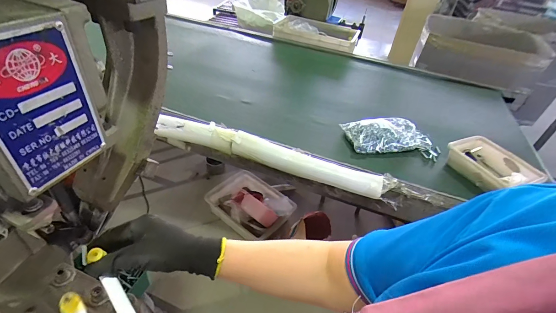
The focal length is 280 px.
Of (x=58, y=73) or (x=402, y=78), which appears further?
(x=402, y=78)

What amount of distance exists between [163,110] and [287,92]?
1.916 ft

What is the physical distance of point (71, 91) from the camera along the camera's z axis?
8.51 inches

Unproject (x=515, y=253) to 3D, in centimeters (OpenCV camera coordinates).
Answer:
(15.3, 6.2, 18.1)

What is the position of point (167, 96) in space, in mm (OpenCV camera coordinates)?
(-440, -239, 1124)

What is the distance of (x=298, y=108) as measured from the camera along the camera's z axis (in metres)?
1.23

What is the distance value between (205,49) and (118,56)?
1514 mm

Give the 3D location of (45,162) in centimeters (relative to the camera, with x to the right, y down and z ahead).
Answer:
(-17.7, 0.4, 21.5)

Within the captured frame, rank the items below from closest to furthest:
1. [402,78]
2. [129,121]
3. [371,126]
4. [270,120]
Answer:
[129,121], [371,126], [270,120], [402,78]

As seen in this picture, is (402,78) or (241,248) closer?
(241,248)

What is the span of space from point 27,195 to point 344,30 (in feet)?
7.94

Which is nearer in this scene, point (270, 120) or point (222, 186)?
point (270, 120)

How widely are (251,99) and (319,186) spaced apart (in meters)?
0.49

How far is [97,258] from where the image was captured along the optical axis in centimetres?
34.1

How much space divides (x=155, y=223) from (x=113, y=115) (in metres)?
0.15

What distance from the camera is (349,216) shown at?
192.0cm

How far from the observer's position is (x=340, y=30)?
89.36 inches

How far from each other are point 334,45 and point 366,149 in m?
1.33

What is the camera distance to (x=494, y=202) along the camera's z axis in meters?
0.23

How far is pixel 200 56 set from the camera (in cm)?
163.6

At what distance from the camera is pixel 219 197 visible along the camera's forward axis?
1.88 meters

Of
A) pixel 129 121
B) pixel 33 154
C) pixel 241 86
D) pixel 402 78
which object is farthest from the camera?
pixel 402 78

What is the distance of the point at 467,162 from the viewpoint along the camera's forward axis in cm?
93.6
